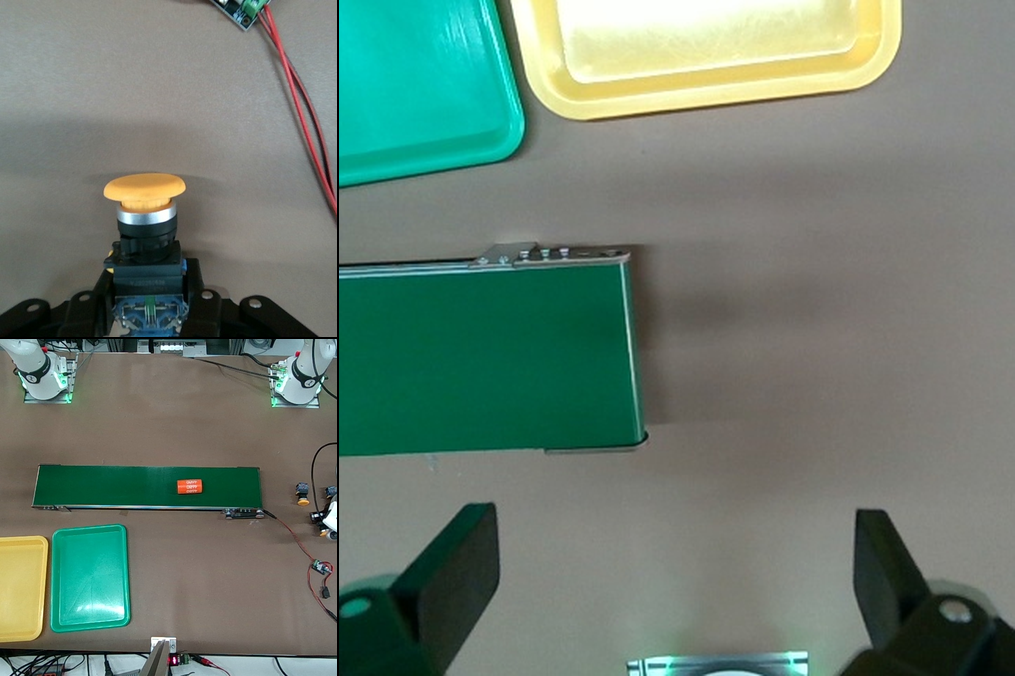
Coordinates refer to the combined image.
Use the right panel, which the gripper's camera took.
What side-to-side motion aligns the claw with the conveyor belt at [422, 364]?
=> 21.2 centimeters left or so.
